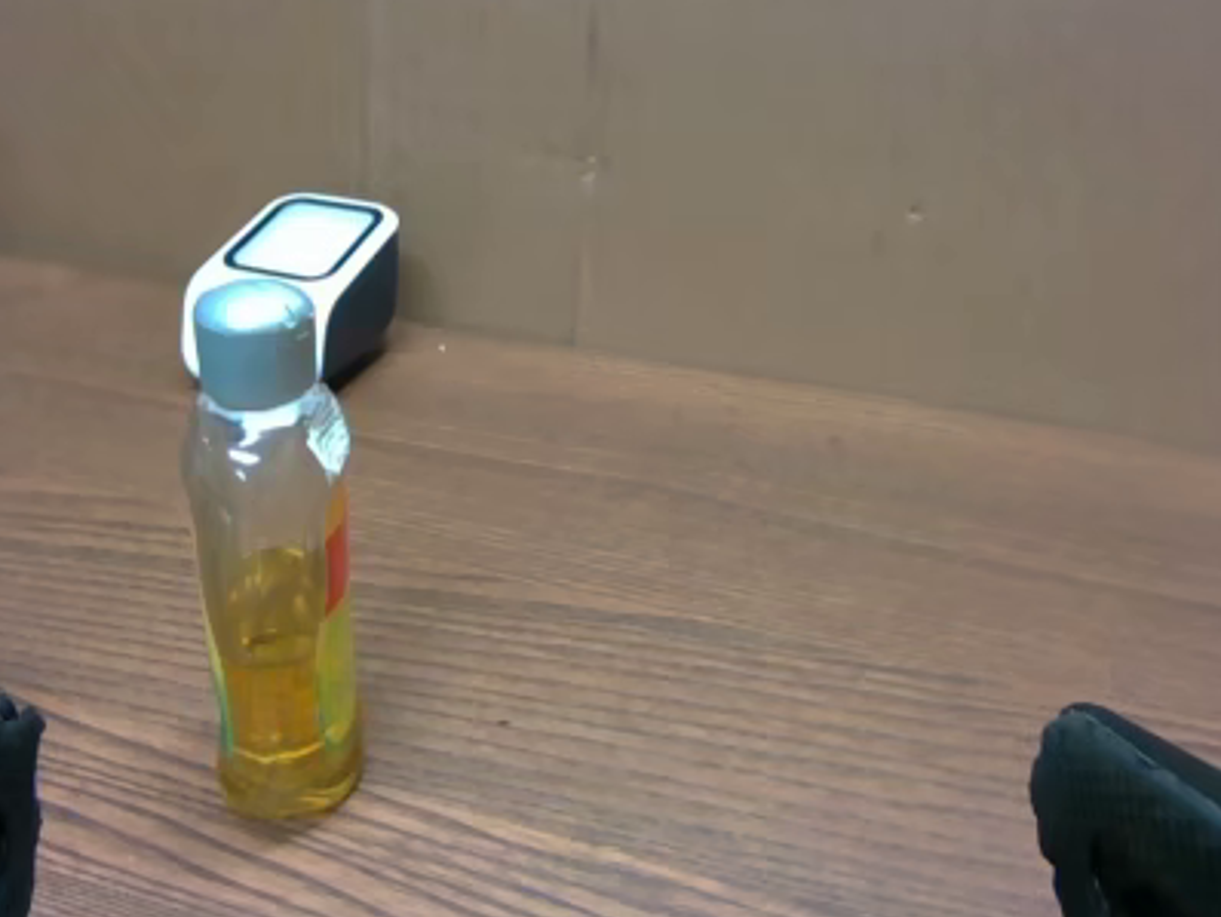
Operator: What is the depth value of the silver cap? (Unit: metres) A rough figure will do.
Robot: about 0.25 m
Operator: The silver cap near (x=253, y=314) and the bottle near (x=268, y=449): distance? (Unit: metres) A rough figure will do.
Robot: about 0.04 m
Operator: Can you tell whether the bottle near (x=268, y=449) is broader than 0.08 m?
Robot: no
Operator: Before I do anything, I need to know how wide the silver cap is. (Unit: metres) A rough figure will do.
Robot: about 0.03 m
